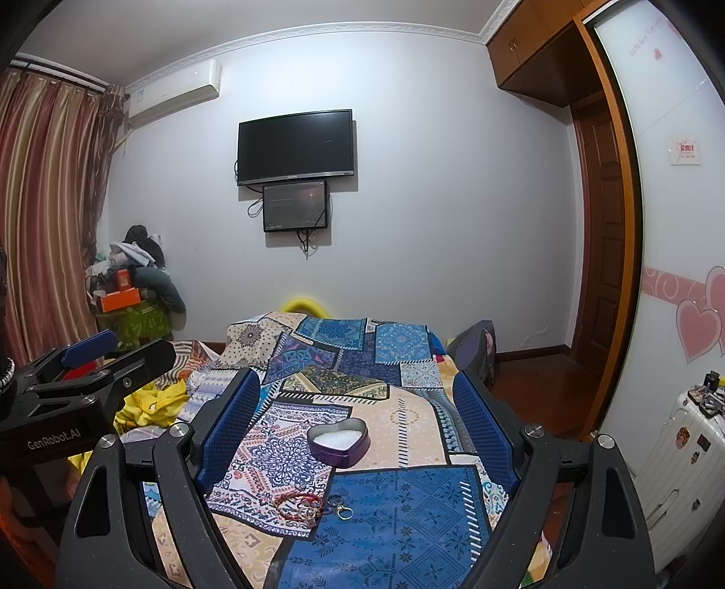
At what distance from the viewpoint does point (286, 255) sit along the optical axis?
5.546 feet

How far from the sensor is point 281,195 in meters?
1.53

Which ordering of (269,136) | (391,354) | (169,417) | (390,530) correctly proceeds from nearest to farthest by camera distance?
(390,530), (169,417), (391,354), (269,136)

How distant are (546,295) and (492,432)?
2159 millimetres

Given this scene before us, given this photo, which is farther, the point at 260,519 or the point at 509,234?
the point at 509,234

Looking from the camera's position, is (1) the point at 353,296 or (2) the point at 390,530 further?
(1) the point at 353,296

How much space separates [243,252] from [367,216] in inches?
31.96

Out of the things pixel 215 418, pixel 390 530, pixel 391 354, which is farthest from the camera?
pixel 391 354

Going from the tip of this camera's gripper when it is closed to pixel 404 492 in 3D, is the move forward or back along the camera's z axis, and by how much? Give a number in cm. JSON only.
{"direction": "forward", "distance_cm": 16.4}

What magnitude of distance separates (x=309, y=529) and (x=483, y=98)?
2238 mm

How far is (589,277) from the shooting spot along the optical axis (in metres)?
1.49

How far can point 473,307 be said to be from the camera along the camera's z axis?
5.747 feet

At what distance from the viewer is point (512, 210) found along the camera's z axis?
1589 mm

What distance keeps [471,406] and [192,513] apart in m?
0.10

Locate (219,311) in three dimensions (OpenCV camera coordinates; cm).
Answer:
(-91.4, 8.1, 177.7)

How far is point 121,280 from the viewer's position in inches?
50.05

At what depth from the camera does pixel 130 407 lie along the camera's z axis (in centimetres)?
56.0

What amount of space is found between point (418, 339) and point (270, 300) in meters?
1.10

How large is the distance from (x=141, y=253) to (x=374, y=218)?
1.59m

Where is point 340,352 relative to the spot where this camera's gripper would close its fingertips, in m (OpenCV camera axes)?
(-0.043, 0.149, 0.843)

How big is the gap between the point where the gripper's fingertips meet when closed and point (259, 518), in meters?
0.29

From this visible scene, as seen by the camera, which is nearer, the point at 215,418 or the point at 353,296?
the point at 215,418

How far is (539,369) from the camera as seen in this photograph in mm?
1679

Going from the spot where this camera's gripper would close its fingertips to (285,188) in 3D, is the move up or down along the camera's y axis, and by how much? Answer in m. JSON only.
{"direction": "up", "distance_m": 0.691}

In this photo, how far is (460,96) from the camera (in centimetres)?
141.7

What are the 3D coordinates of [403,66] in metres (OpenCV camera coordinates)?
(0.343, -1.569, 1.374)

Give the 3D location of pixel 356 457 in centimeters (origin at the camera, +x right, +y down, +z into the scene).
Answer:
(0.5, 23.6, 37.2)
